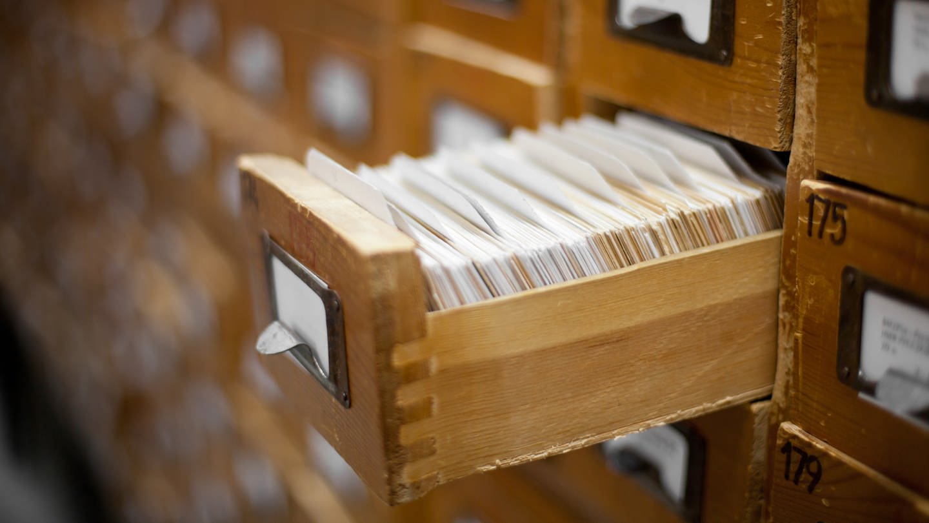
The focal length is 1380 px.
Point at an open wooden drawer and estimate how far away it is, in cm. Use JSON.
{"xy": [504, 343], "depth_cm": 60.2}
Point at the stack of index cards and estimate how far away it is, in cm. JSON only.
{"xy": [563, 202], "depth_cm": 64.9}
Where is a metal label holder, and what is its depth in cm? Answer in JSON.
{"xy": [293, 341], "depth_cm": 63.7}
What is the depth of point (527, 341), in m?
0.606
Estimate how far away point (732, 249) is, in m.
0.640
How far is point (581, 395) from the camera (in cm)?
62.5
